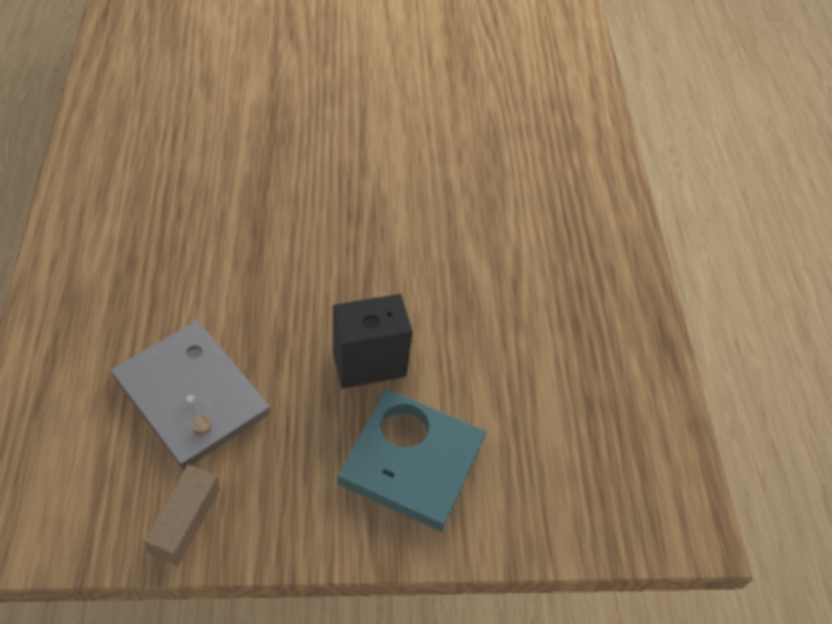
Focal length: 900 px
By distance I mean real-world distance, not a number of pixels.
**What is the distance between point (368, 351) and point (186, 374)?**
18cm.

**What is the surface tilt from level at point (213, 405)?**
0°.

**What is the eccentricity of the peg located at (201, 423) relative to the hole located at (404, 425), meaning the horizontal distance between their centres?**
18cm.

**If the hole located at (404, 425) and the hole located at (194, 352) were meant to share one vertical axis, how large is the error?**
22cm.

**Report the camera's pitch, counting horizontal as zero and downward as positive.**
54°.

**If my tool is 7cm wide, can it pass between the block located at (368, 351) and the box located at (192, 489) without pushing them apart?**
Yes.

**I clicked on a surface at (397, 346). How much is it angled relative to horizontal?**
90°.

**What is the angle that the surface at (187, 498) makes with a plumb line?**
90°.

